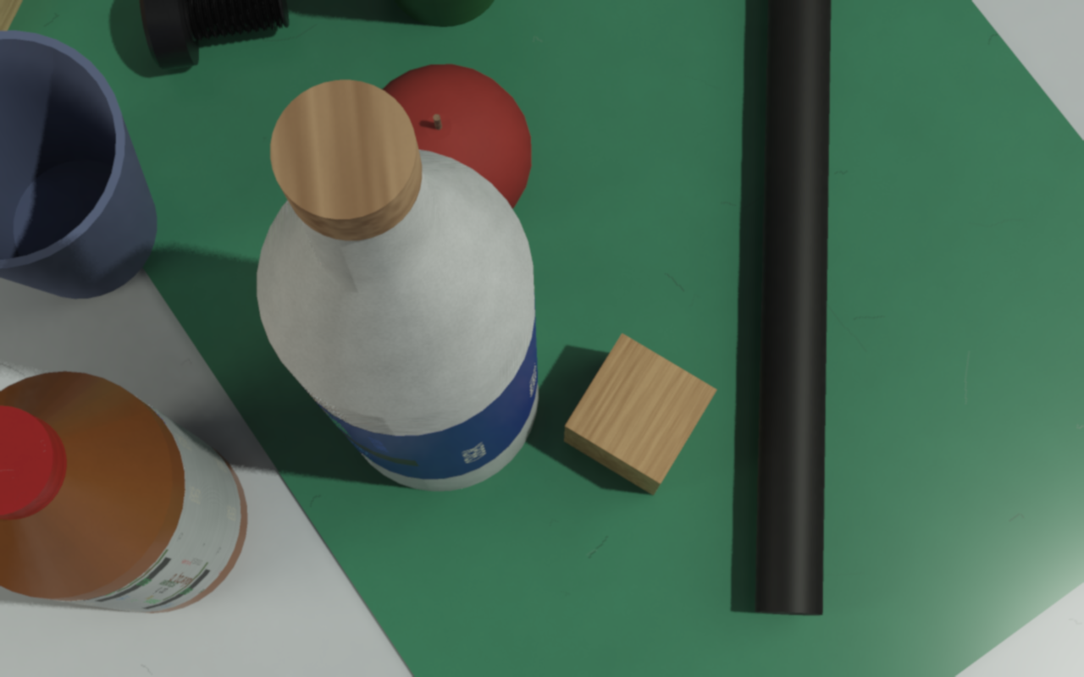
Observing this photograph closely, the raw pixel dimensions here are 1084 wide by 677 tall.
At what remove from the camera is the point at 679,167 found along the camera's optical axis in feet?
2.128

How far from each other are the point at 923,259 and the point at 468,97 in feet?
0.625

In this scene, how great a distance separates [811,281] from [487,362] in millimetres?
213

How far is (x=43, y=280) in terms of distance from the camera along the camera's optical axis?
0.578m

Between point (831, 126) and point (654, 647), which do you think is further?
point (831, 126)

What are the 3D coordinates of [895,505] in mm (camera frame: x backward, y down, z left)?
(-622, 64, -134)

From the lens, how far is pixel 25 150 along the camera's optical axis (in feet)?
2.054

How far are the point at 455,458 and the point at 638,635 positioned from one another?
121 mm

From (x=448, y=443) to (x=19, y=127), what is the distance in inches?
8.94

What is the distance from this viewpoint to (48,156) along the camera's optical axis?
63.7 cm

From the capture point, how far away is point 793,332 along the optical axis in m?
0.609

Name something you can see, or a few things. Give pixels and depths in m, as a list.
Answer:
- bottle [399, 291]: 0.396 m

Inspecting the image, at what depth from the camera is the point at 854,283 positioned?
25.16 inches

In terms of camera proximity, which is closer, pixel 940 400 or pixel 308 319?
pixel 308 319

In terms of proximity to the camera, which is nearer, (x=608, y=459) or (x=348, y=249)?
(x=348, y=249)

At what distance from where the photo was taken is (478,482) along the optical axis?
62.3 centimetres

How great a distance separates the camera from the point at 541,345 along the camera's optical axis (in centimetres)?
63.5

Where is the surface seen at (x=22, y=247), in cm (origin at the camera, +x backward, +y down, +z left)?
(-63.9, -3.6, 20.3)
